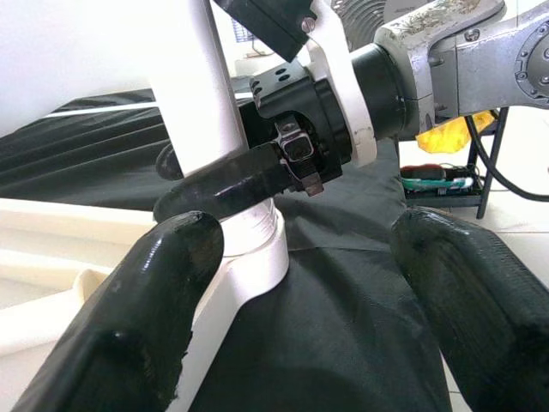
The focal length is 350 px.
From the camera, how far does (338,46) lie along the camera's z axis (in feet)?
0.475

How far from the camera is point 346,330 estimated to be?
22.3 centimetres

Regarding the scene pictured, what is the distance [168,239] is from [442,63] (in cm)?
14.5

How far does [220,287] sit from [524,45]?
0.199 metres

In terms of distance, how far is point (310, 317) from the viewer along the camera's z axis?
23.9 cm

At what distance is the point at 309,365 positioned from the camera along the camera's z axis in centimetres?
21.0

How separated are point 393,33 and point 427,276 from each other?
121 millimetres

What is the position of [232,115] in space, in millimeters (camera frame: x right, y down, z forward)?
(-24, -46, 184)

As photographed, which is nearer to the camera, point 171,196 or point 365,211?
point 171,196

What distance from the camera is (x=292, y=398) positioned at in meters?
0.195

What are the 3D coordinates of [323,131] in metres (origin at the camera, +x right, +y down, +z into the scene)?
(0.021, -0.032, 0.161)

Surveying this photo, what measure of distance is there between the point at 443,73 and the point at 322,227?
0.602ft

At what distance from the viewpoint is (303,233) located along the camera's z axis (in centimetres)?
31.9

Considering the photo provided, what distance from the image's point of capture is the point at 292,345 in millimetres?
223

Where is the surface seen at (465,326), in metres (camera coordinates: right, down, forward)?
(0.036, 0.024, 0.067)

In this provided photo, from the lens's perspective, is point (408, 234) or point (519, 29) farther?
point (519, 29)

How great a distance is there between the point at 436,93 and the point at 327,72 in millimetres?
57

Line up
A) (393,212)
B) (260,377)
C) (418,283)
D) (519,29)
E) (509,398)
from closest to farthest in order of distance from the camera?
(509,398) < (418,283) < (519,29) < (260,377) < (393,212)

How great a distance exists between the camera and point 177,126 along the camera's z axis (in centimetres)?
18.8

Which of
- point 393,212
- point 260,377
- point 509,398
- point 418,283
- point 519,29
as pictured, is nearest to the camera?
point 509,398

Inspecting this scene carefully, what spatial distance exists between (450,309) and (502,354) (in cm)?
1.3

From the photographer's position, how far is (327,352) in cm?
21.4

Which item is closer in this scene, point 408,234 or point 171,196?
point 408,234
